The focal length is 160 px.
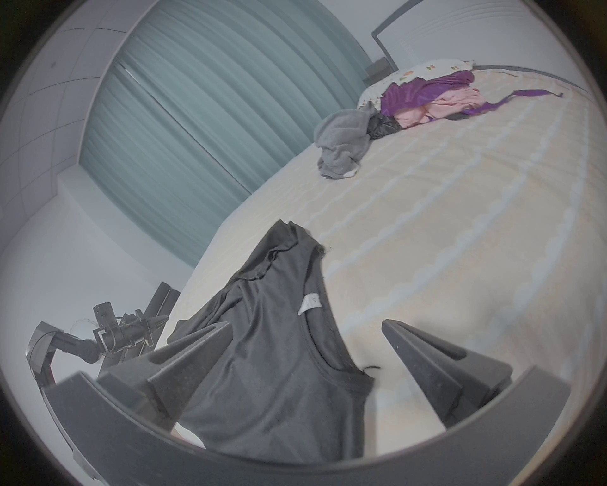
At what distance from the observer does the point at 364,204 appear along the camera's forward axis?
25.6cm

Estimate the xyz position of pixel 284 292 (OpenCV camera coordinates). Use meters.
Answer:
(-0.028, 0.076, 0.245)

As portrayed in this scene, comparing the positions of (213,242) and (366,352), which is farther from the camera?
(213,242)

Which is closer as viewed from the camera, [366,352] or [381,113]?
[366,352]

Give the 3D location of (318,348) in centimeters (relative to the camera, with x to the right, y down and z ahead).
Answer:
(1.6, 10.9, 15.2)

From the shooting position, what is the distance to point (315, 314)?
0.602 ft

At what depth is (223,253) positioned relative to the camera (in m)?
0.650

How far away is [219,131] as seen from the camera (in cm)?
121.4

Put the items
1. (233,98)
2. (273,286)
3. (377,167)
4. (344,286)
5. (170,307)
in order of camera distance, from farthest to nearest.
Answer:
(170,307) → (233,98) → (377,167) → (273,286) → (344,286)

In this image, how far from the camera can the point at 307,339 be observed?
0.168 m

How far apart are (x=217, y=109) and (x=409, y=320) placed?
179.0cm

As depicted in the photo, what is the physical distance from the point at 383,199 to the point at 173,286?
8.751ft

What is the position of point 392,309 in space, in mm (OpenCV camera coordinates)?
(83, 61, 135)

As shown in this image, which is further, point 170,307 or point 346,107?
point 170,307

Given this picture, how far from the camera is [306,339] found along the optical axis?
169 millimetres

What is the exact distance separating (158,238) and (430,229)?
2.851 m

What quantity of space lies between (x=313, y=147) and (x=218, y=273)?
2.884ft

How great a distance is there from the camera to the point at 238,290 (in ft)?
1.069

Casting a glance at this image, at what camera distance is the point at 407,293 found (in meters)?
0.133

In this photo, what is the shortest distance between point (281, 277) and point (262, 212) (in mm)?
430

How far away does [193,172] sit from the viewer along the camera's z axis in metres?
1.423

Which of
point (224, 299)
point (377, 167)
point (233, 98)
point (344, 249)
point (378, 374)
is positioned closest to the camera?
point (378, 374)
